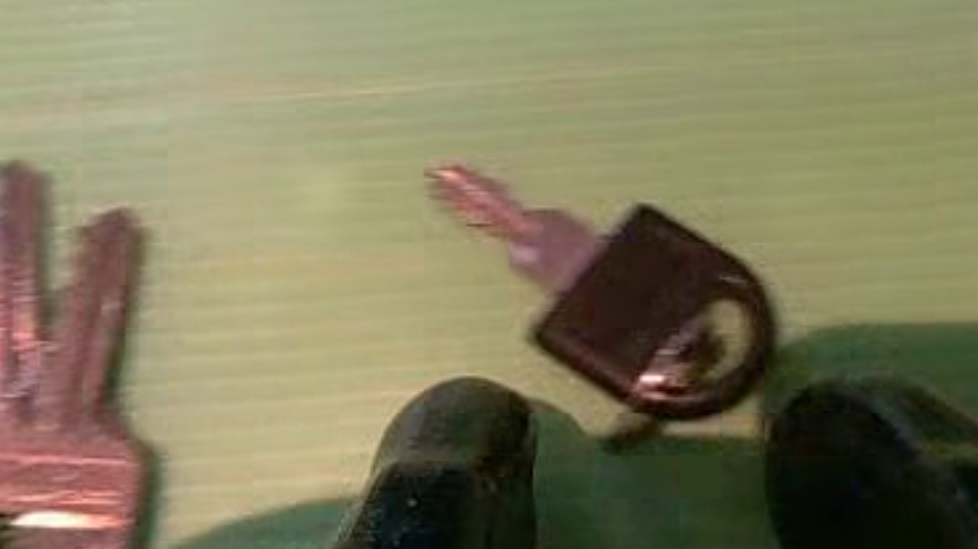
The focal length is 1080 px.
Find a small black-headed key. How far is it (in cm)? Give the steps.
Pixel: (648, 302)
Endpoints: (431, 178), (758, 378)
Size in pixels = √((758 - 431)² + (378 - 178)²) = 383 px
Actual size ≈ 4.4 cm
Distance = focal length · actual size / size in pixels = 1080 · 4.4 / 383 = 12.4 cm
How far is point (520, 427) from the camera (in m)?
0.106
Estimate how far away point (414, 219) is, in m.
0.122
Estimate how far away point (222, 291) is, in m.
0.120
